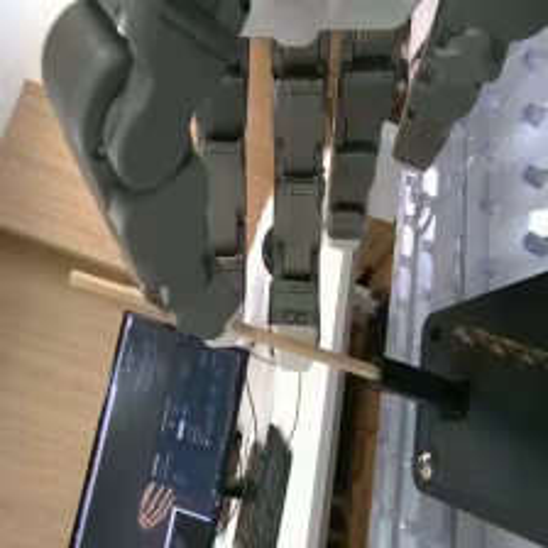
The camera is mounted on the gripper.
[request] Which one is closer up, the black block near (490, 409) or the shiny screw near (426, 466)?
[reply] It looks like the black block is nearer.
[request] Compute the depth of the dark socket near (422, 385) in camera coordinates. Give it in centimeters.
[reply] 15.6 cm from the camera.
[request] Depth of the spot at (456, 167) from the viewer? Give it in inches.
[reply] 8.8 in or so.
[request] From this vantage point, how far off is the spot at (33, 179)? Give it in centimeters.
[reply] Looks like 229.5 cm.
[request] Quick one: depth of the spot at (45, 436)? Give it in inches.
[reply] Approximately 88.5 in.
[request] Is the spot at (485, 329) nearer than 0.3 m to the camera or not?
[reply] Yes
